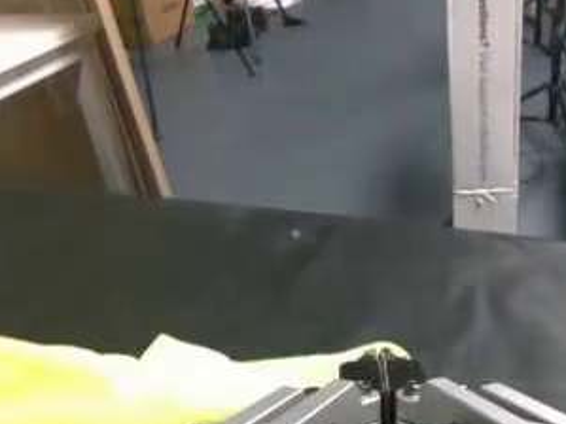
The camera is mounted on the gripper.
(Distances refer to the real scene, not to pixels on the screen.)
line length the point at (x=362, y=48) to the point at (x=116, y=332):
3.11 meters
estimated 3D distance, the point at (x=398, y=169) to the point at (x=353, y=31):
1.69 meters
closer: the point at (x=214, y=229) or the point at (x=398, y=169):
the point at (x=214, y=229)
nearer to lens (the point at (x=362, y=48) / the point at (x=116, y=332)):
the point at (x=116, y=332)
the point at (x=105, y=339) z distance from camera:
0.37 meters
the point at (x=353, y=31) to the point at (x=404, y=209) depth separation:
1.65 meters
